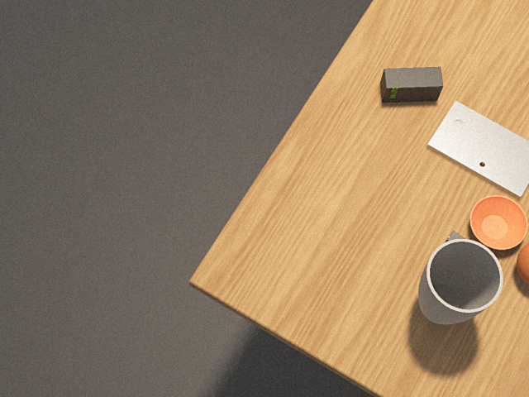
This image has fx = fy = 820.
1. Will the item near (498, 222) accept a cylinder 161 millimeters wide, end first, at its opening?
no
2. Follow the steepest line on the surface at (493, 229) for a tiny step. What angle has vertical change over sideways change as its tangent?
0 deg
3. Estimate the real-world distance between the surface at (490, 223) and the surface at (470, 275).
121 millimeters
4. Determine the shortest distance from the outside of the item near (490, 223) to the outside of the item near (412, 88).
176 millimeters
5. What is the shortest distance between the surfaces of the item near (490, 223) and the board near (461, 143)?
23 millimeters
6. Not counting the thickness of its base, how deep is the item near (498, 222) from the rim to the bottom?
23 millimeters
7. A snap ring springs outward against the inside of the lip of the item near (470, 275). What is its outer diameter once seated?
87 millimeters
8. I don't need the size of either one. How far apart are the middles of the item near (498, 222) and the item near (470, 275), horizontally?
142 millimeters
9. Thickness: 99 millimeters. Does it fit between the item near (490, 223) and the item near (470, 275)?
no
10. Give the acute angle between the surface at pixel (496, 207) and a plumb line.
46 deg
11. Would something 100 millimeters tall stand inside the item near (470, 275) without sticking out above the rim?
yes
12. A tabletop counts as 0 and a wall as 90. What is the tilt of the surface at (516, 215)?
48 deg
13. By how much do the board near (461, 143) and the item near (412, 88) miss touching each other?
24 millimeters
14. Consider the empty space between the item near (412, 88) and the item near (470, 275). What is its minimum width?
275 millimeters
